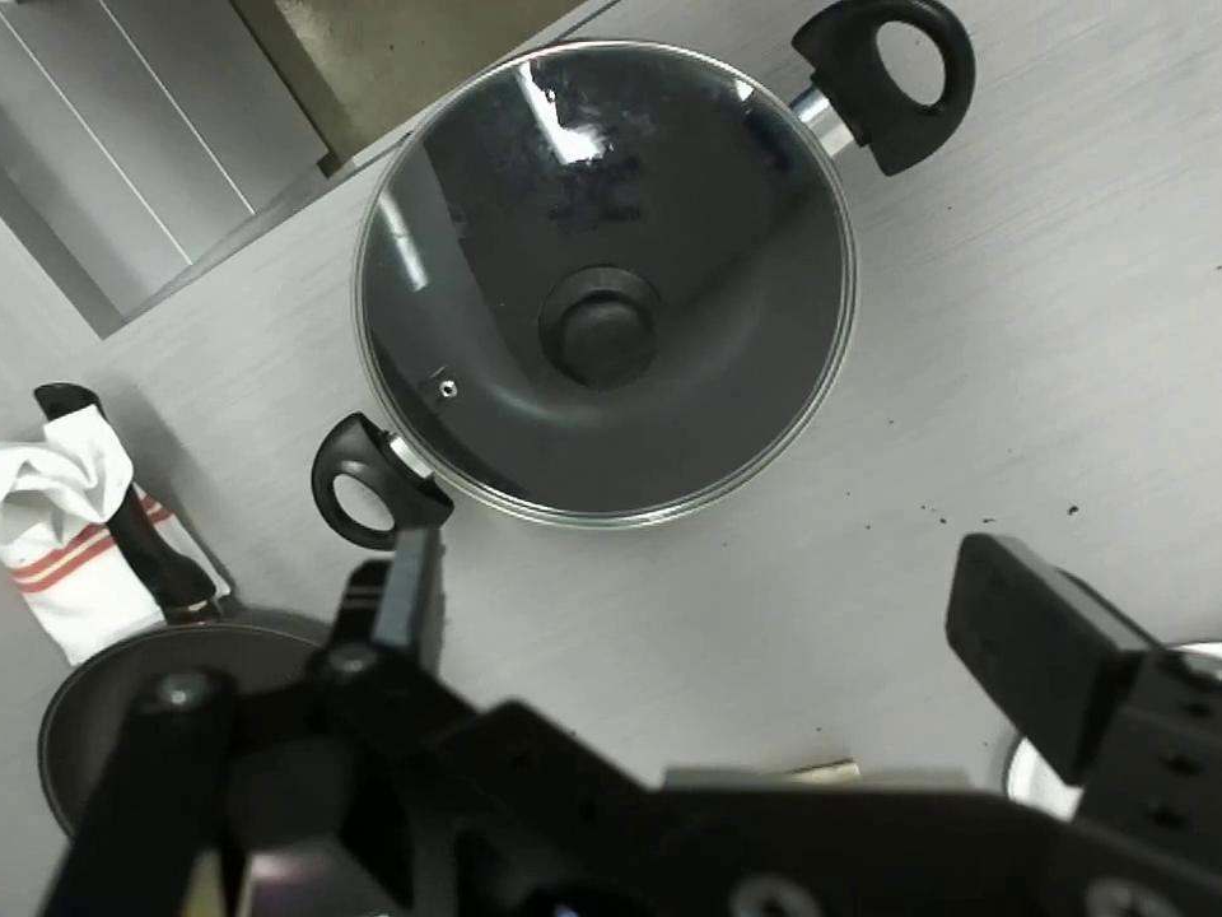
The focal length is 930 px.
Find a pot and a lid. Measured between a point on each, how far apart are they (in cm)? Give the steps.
Pot: at (892, 94), depth ~ 40.7 cm
Lid: at (491, 269), depth ~ 47.1 cm
Difference across the image ~ 18.7 cm
Depth difference = 47.1 - 40.7 = 6.4 cm
Distance = sqrt(difference across the image**2 + depth difference**2) = sqrt(18.7**2 + 6.4**2) = 19.8 cm
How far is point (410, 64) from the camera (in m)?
1.374
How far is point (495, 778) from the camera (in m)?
0.086
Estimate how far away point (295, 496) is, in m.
0.648
